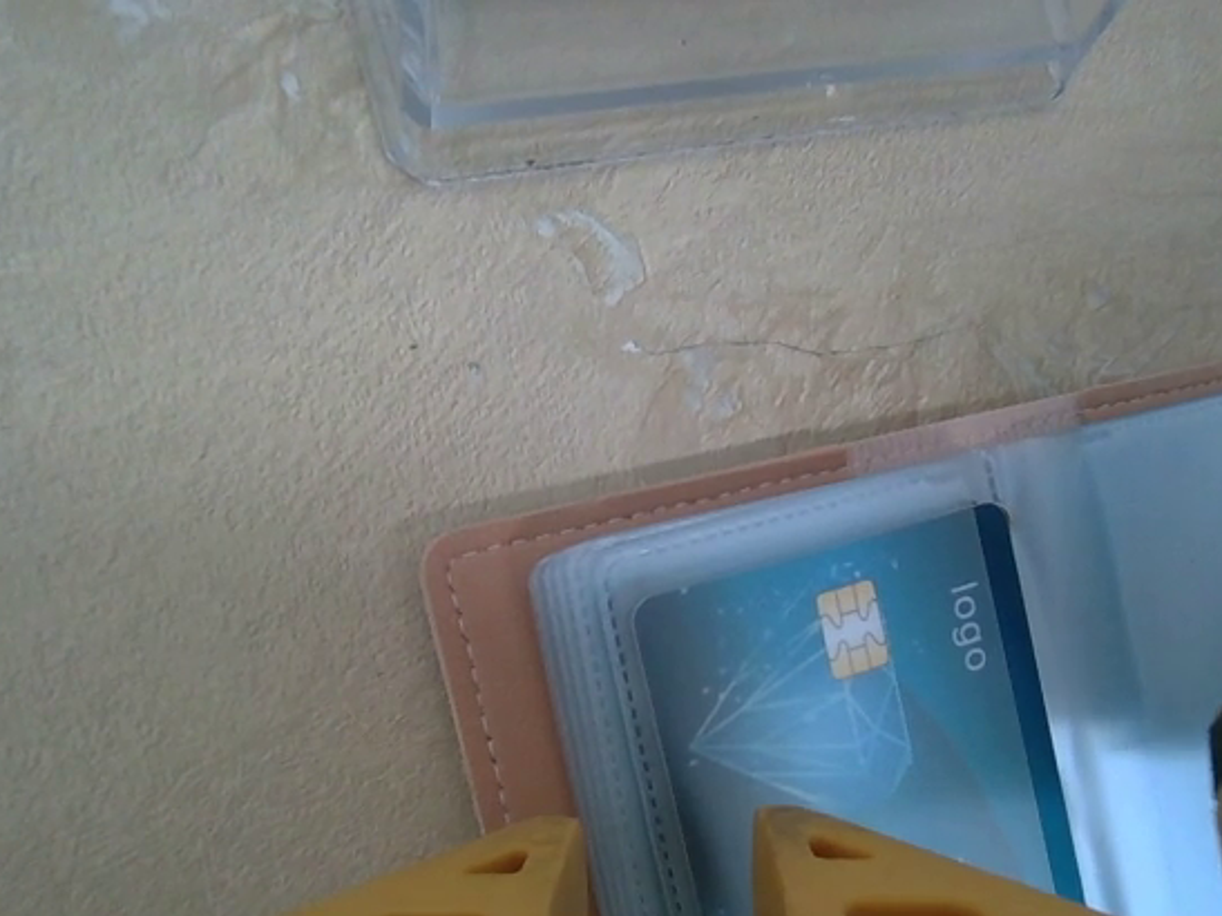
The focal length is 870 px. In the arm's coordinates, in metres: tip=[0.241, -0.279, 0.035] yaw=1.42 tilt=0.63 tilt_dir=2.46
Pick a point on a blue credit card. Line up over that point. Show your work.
Blue credit card: at (843, 695)
Spot straight below the gripper: (635, 827)
Error right in the image ≈ 0.026 m
Error up in the image ≈ 0.014 m
Image right, in the arm's axes = (cos(yaw), sin(yaw)) = (cos(1.42), sin(1.42)) = (0.150, 0.989)
Image up, in the arm's axes = (-sin(yaw), cos(yaw)) = (-0.989, 0.150)
Move = error right × image right + error up × image up = 0.026 × (0.150, 0.989) + 0.014 × (-0.989, 0.150) = (-0.010, 0.028) m
New position = tip + move = (0.241, -0.279) + (-0.010, 0.028) = (0.231, -0.251) m
Length of the move = √((-0.010)² + 0.028²) = 0.030 m
Lined up before the move (within 0.02 m)? 0.030 ≥ 0.02, so no
